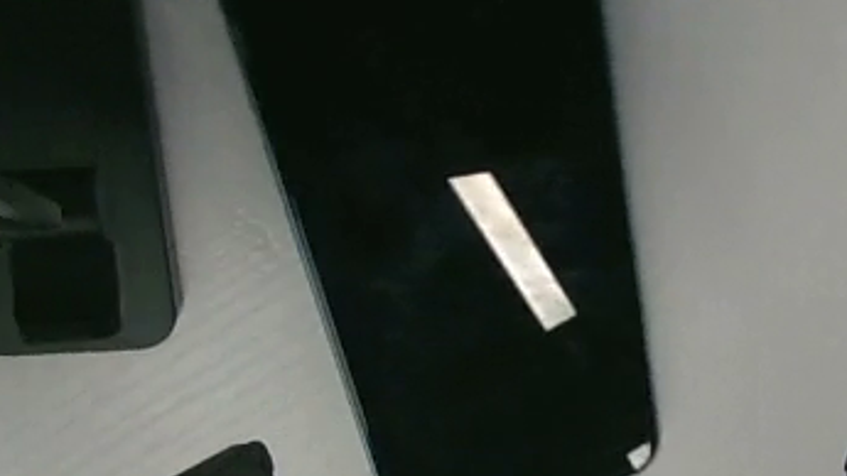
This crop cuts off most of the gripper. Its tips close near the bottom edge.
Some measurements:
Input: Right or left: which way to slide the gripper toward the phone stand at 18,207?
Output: left
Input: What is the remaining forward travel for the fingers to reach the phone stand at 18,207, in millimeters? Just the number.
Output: 23
